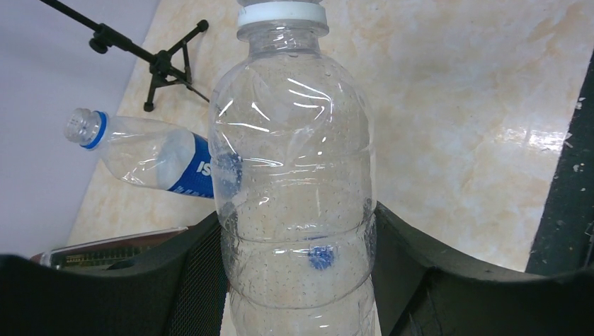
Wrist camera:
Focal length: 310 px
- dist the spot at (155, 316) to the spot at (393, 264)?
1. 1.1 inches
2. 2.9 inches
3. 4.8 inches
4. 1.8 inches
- 2
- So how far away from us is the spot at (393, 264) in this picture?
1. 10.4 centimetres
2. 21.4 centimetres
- 1
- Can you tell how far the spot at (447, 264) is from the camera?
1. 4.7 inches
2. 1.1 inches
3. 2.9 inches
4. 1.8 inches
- 3
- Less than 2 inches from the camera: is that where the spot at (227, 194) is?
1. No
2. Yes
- 1
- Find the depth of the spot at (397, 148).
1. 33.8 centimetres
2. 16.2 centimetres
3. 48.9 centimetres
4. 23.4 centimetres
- 1
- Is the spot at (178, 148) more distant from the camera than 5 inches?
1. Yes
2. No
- 1
